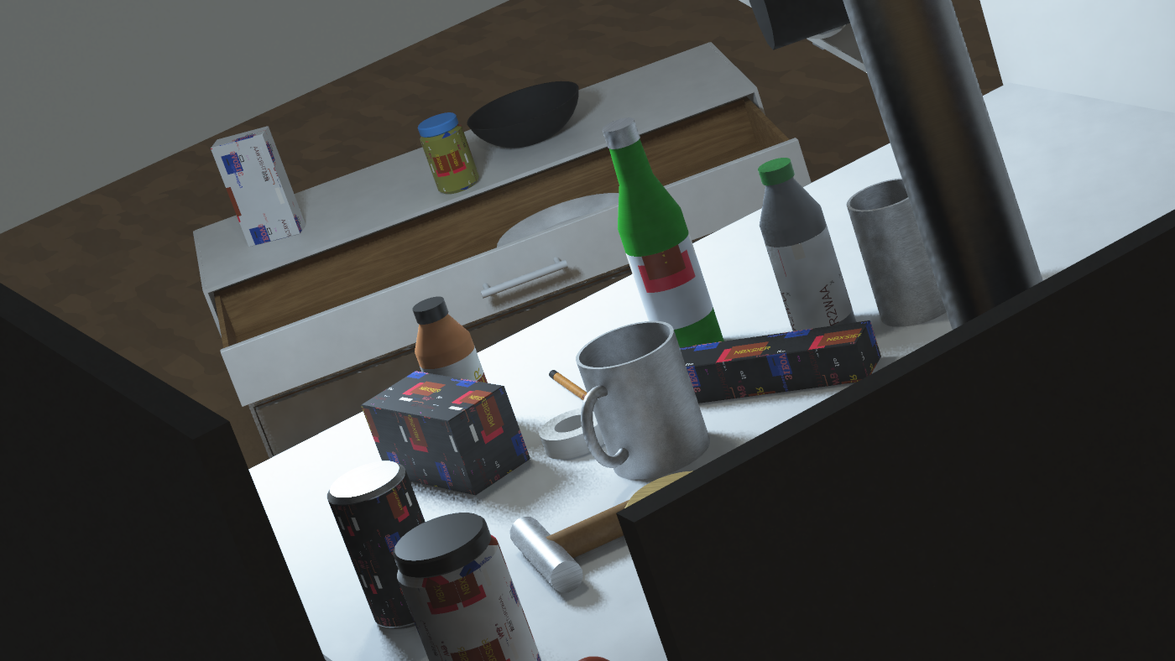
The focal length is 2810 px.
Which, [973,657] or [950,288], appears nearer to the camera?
[973,657]

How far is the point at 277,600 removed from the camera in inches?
54.31

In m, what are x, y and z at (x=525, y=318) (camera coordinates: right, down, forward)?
(-0.092, -0.018, 4.194)

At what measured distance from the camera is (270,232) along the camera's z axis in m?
4.213

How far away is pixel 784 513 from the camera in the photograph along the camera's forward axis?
1.510m

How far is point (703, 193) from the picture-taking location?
3908 millimetres

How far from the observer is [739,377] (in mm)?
2441

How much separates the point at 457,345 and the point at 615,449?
231 mm

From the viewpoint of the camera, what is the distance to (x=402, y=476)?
87.21 inches

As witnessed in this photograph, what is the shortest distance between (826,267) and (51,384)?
103.7 cm

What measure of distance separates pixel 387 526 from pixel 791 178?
0.513 metres

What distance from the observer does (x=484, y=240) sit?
420.3 cm

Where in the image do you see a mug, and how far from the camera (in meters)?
(640, 402), 2.330 meters

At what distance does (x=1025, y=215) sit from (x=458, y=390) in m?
0.569

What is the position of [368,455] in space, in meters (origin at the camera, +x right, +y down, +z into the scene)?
(-0.203, 0.116, 2.599)

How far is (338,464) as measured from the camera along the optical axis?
8.540 feet

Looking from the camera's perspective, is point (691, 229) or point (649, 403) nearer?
point (649, 403)

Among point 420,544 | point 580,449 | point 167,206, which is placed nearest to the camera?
point 420,544
